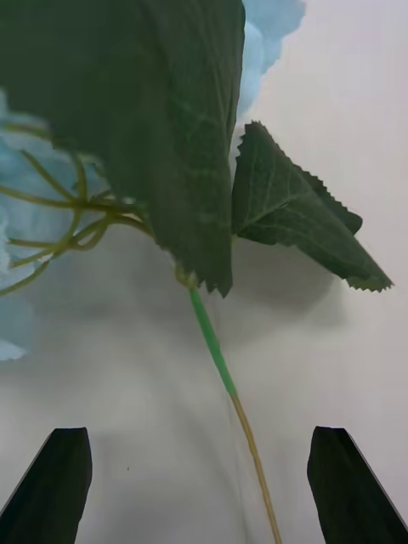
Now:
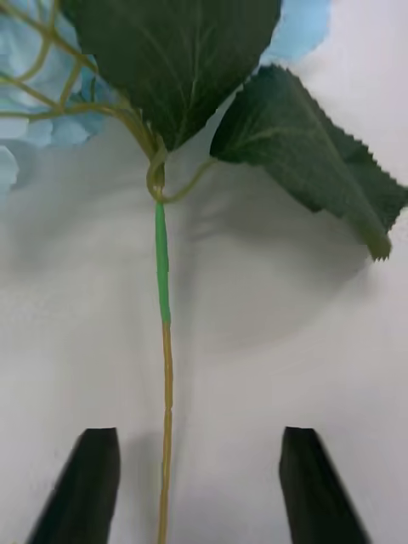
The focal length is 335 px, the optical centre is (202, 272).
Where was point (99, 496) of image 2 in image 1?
on the gripper
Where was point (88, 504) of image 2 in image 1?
on the gripper
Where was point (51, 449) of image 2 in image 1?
out of view
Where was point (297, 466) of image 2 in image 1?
on the gripper
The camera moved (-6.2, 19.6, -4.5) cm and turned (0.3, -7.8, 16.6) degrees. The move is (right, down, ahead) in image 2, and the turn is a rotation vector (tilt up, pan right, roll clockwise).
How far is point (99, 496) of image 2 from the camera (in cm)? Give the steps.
Match in image 1: it moves with the camera, so can't triangulate
Depth by eye ≈ 8.0 cm
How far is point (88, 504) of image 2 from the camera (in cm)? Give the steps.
Match in image 1: it moves with the camera, so can't triangulate
Depth by eye ≈ 7.7 cm
